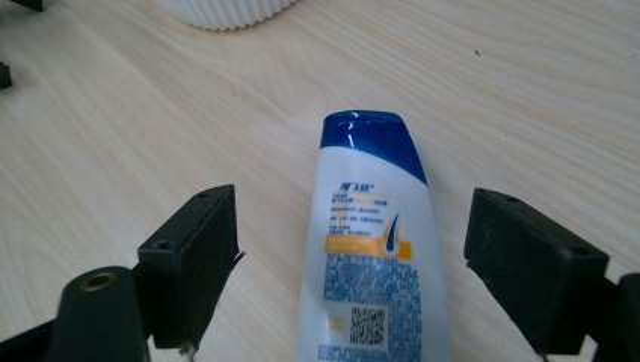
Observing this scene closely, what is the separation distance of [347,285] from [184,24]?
233 millimetres

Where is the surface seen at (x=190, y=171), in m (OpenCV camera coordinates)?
(-0.077, -0.006, 0.197)

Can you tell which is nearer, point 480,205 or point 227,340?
point 480,205

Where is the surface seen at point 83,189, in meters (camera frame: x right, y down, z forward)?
(-0.145, 0.005, 0.200)

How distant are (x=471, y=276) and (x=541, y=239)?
9.6cm

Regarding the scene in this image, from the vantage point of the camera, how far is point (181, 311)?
67 millimetres

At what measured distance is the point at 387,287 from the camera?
12.6 centimetres

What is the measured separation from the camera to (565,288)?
0.065m

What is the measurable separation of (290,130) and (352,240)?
0.307ft

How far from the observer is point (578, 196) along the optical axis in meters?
0.166

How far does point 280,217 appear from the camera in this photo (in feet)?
0.587

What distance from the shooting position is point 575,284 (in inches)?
2.53

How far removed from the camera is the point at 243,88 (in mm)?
219

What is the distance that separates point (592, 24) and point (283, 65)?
0.201 meters

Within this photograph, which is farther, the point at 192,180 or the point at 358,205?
the point at 192,180

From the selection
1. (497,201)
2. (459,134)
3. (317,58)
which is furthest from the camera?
(317,58)

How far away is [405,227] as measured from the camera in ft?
0.447

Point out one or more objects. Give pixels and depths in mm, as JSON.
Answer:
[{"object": "bottle", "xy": [370, 249], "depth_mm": 131}]
